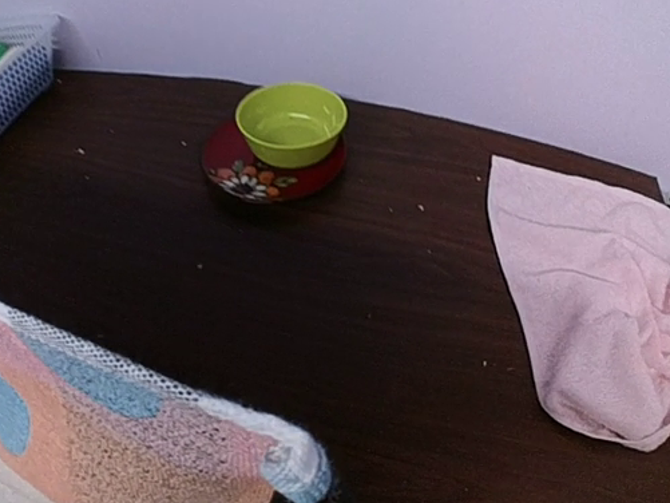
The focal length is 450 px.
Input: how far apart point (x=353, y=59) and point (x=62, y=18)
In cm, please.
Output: roughly 45.3 cm
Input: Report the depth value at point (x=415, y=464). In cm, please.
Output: roughly 31.0 cm
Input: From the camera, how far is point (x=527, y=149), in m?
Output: roughly 0.523 m
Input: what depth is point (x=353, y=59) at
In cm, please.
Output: roughly 51.6 cm
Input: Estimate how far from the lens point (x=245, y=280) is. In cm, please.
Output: roughly 39.7 cm
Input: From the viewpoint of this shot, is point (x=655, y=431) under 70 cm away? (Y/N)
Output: Y
